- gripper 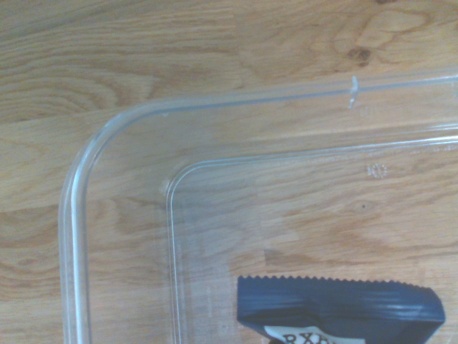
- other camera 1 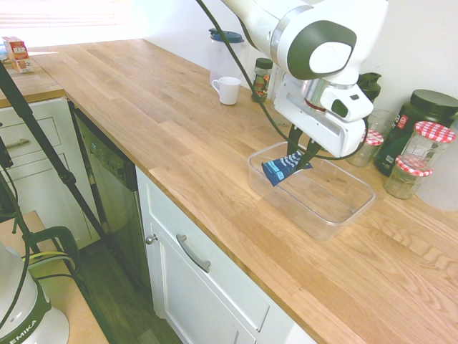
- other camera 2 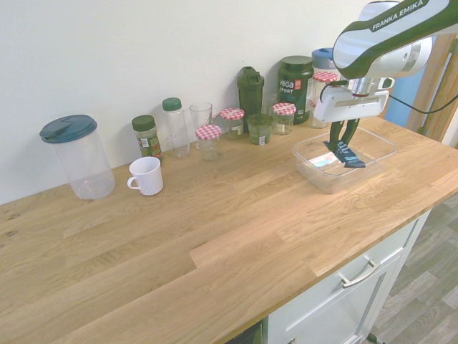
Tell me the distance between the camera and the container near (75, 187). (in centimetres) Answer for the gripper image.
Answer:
24.9 centimeters
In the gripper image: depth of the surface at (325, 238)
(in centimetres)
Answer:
23.2 centimeters
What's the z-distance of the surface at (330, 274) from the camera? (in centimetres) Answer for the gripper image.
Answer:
23.1 centimeters
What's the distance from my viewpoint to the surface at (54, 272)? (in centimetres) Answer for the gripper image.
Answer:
24.7 centimeters
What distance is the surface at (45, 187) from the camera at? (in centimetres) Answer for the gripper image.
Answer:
25.1 centimeters
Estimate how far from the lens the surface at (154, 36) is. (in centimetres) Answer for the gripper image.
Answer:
25.0 centimeters
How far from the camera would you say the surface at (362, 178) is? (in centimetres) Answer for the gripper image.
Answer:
23.2 centimeters
